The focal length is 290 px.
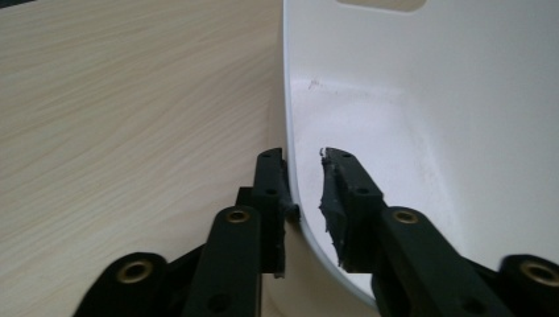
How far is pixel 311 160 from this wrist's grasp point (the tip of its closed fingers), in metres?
0.147

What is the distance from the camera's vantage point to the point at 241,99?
0.985 ft

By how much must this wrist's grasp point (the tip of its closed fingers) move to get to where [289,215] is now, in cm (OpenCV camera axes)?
(-0.7, 1.0, -2.6)

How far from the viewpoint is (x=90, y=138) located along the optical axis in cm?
25.3

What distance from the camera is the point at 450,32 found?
0.862 ft

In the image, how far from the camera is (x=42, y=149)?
0.241m

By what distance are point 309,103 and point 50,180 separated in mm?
238

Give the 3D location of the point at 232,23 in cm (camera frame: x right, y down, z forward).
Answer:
(-6.2, -17.8, 37.6)

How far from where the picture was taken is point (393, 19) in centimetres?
27.4

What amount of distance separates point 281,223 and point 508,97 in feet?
0.818

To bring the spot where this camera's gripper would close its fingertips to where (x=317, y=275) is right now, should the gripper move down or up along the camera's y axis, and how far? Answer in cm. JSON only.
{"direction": "down", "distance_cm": 2.7}

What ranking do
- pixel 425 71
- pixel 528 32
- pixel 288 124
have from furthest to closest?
pixel 425 71, pixel 528 32, pixel 288 124

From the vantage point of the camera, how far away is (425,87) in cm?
29.7

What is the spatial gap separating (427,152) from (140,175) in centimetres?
26.7

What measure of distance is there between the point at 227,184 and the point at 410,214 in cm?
18.7

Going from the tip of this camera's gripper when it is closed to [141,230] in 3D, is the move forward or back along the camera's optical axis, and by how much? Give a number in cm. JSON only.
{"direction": "forward", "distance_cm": 10.0}

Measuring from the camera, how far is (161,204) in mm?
227

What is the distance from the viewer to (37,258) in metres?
0.196

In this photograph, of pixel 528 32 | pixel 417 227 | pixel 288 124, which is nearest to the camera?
pixel 417 227

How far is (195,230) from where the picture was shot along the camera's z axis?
0.719 feet

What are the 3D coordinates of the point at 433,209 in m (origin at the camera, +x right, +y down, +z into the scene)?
(0.135, 0.044, 0.250)

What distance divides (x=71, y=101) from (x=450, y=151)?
0.364 meters

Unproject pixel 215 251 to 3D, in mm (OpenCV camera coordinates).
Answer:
(-14, 20, 60)

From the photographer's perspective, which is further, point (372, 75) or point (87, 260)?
point (372, 75)

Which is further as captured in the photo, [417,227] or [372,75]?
[372,75]

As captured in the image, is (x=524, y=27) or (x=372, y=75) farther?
(x=372, y=75)

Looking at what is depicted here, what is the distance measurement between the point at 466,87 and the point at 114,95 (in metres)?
0.337
